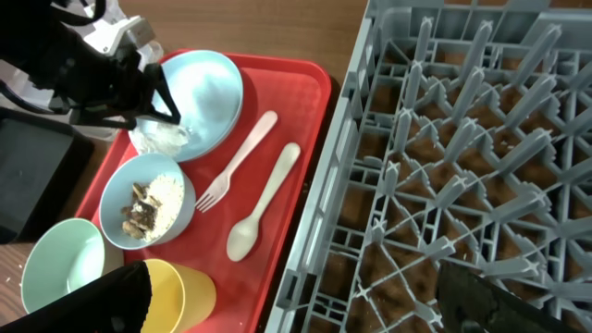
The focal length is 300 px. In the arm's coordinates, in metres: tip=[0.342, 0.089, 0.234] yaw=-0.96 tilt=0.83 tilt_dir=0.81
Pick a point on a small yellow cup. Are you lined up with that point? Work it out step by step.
Small yellow cup: pixel (169, 277)
Going straight down, the gripper lands at: (341, 282)
Gap right in the picture ~ -0.170 m
Gap up in the picture ~ 0.003 m
Picture right, in the arm's axes = (cos(yaw), sin(yaw)) = (cos(-0.96), sin(-0.96)) = (0.574, -0.819)
Picture up, in the arm's axes = (-sin(yaw), cos(yaw)) = (0.819, 0.574)
Move = gap right * picture right + gap up * picture up = -0.170 * (0.574, -0.819) + 0.003 * (0.819, 0.574) = (-0.095, 0.141) m
New position = tip + move = (0.342, 0.089) + (-0.095, 0.141) = (0.247, 0.230) m
Length of the move = sqrt((-0.095)**2 + 0.141**2) = 0.170 m
Lined up (within 0.02 m)? 0.170 >= 0.02, so no
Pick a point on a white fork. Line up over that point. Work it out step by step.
White fork: pixel (216, 191)
Going straight down, the gripper lands at: (341, 282)
Gap right in the picture ~ -0.150 m
Gap up in the picture ~ 0.106 m
Picture right, in the arm's axes = (cos(yaw), sin(yaw)) = (cos(-0.96), sin(-0.96)) = (0.574, -0.819)
Picture up, in the arm's axes = (-sin(yaw), cos(yaw)) = (0.819, 0.574)
Move = gap right * picture right + gap up * picture up = -0.150 * (0.574, -0.819) + 0.106 * (0.819, 0.574) = (0.001, 0.184) m
New position = tip + move = (0.342, 0.089) + (0.001, 0.184) = (0.343, 0.273) m
Length of the move = sqrt(0.001**2 + 0.184**2) = 0.184 m
Lined up before the move (within 0.02 m)? 0.184 >= 0.02, so no
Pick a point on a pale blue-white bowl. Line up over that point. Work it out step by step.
Pale blue-white bowl: pixel (153, 165)
Going straight down, the gripper lands at: (341, 282)
Gap right in the picture ~ -0.232 m
Gap up in the picture ~ 0.139 m
Picture right, in the arm's axes = (cos(yaw), sin(yaw)) = (cos(-0.96), sin(-0.96)) = (0.574, -0.819)
Picture up, in the arm's axes = (-sin(yaw), cos(yaw)) = (0.819, 0.574)
Move = gap right * picture right + gap up * picture up = -0.232 * (0.574, -0.819) + 0.139 * (0.819, 0.574) = (-0.019, 0.270) m
New position = tip + move = (0.342, 0.089) + (-0.019, 0.270) = (0.323, 0.359) m
Length of the move = sqrt((-0.019)**2 + 0.270**2) = 0.271 m
Lined up before the move (within 0.02 m)? 0.271 >= 0.02, so no
